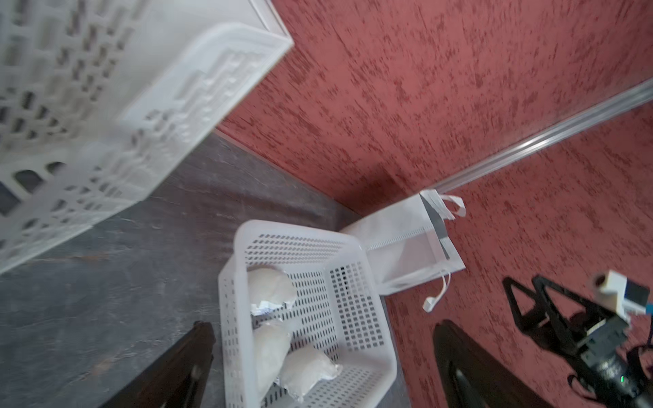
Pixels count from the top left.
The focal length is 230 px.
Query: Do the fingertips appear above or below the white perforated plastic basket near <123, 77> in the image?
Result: Below.
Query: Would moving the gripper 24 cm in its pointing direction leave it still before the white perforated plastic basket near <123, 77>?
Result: Nope.
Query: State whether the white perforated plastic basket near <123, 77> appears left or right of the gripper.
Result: left
